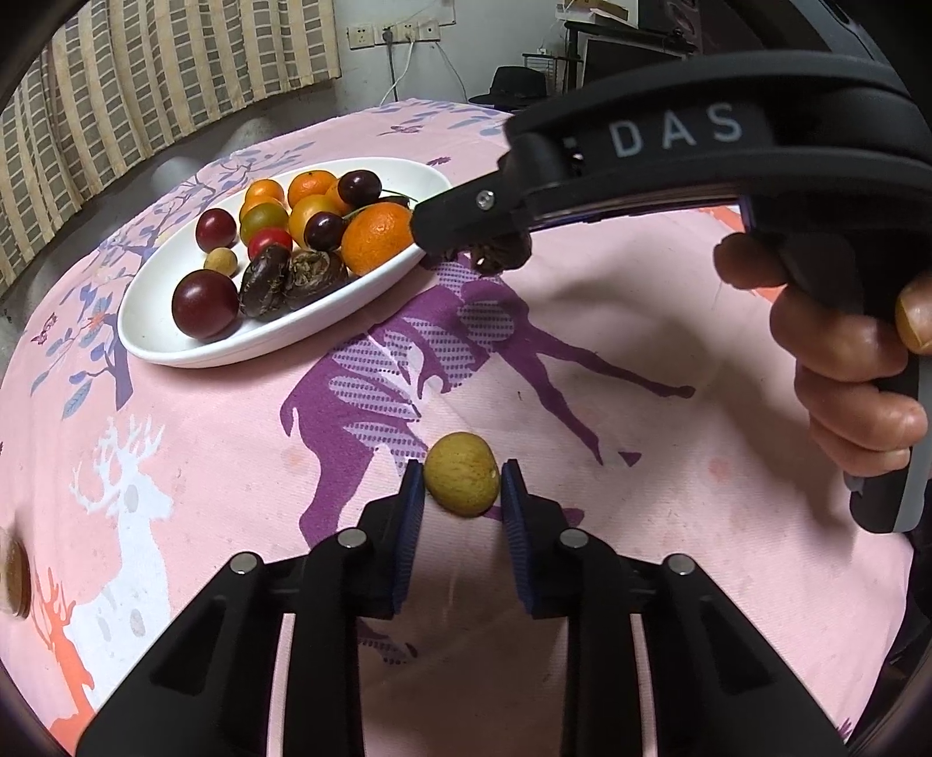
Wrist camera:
The small yellowish longan lies at roughly 0.112 m from the camera.
The true width of the small yellowish longan is 0.026 m.
